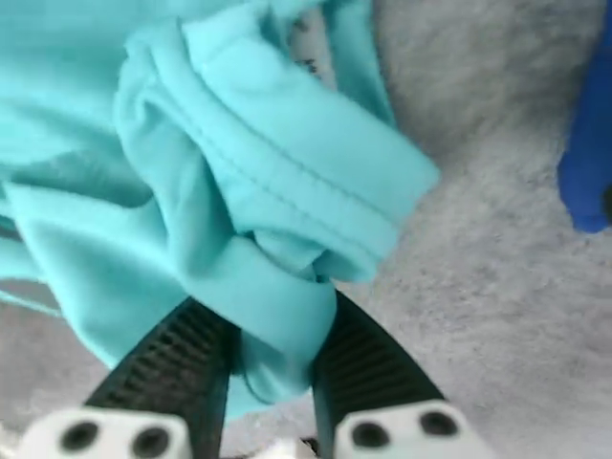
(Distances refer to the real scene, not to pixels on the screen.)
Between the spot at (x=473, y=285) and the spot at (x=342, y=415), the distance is 4in.
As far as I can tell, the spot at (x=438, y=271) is 7in from the camera.
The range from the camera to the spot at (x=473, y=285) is 7in.
